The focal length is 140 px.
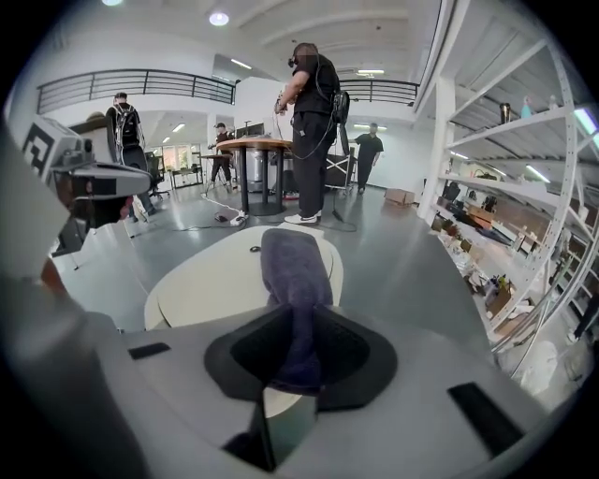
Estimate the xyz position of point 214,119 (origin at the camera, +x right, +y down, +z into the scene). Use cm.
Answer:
(-292.7, -397.4, 359.1)

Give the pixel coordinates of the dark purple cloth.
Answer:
(291, 271)

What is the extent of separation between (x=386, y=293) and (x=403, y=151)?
214.69 inches

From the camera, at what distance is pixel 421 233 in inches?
53.29

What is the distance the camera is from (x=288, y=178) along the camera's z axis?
2096mm

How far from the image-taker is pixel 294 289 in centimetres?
10.8

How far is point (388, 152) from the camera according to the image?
13.410 ft

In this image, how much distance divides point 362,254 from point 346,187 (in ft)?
6.394

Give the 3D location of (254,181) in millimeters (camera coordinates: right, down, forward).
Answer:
(-859, -989, 2479)

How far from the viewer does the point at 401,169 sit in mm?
4065

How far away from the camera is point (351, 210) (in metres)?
1.883

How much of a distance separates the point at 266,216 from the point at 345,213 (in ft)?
3.256

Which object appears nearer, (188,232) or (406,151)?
(188,232)

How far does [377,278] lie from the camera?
74.5cm

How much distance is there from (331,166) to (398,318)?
2484 millimetres

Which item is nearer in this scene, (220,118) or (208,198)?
(208,198)

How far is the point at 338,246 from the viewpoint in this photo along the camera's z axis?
1.052m

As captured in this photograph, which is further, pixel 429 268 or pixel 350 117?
pixel 350 117
